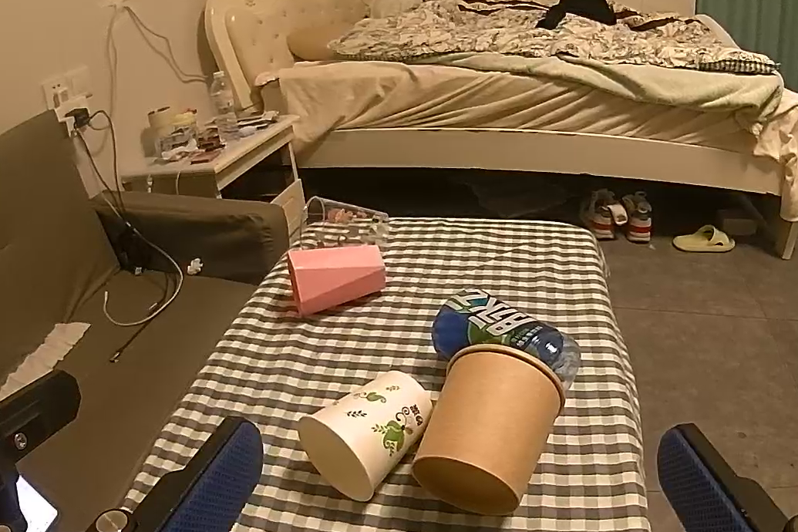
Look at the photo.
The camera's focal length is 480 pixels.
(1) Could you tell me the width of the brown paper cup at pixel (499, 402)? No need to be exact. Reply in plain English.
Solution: Best guess: 0.07 meters.
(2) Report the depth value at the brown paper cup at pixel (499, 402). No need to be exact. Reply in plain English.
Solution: 0.29 meters, roughly.
